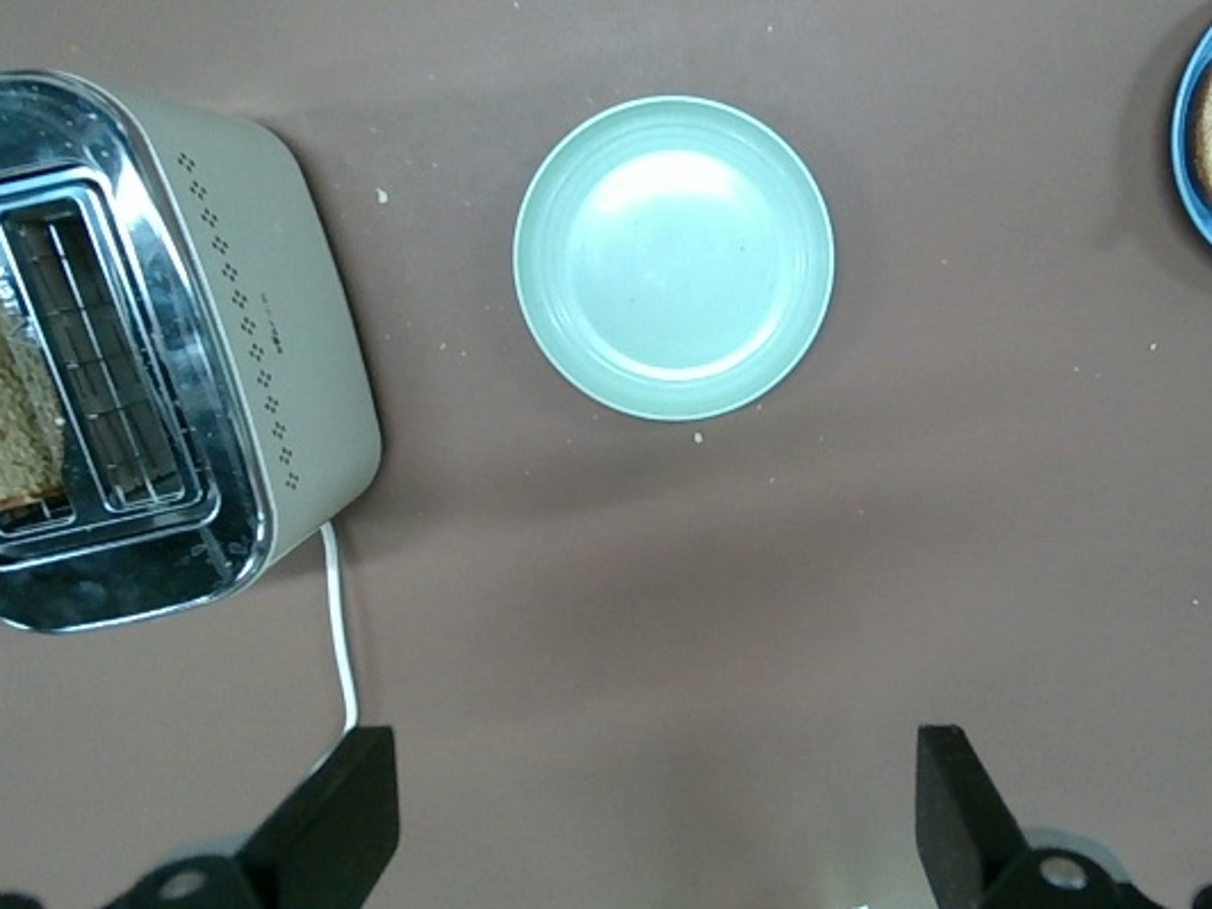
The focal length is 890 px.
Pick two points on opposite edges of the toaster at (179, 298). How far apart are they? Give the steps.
Physical size ≈ 24.5 cm
Endpoints: (179, 105), (179, 609)
Size in the image = 609 − 105 = 504 px
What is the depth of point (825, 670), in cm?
63.4
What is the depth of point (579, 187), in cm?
54.7
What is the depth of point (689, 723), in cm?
63.8
